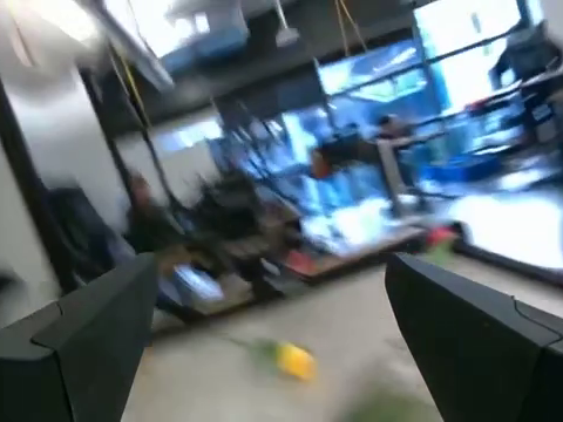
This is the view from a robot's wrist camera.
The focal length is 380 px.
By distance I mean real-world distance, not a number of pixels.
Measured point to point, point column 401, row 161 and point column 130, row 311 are 505 centimeters apart.
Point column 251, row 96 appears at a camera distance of 491 centimeters.
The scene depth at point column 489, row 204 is 398 centimeters.
